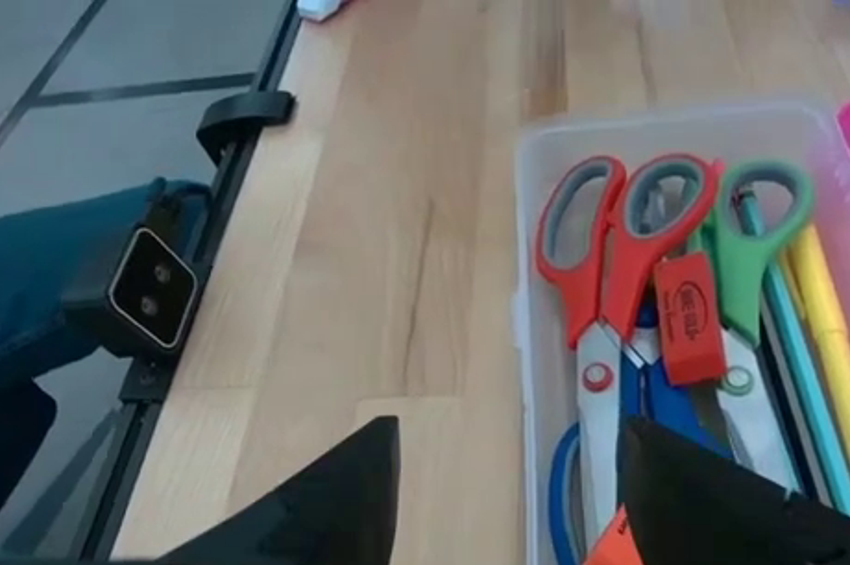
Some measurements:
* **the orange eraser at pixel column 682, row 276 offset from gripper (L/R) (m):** 0.077 to the right
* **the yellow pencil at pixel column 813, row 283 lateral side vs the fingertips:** right
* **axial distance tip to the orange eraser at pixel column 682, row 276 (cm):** 12.4
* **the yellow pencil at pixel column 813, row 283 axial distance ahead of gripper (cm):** 12.7
